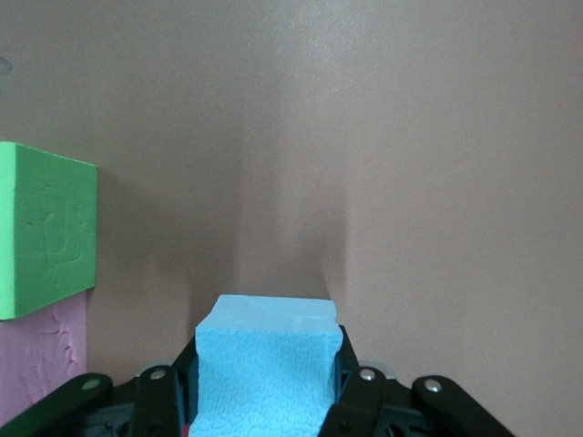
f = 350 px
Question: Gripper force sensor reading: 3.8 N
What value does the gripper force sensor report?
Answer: 3.8 N

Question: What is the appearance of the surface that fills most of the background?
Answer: A plain greyish-beige surface

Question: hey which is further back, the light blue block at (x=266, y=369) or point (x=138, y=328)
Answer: point (x=138, y=328)

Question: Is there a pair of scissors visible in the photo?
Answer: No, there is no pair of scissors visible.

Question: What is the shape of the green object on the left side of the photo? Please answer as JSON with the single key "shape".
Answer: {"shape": "cube"}

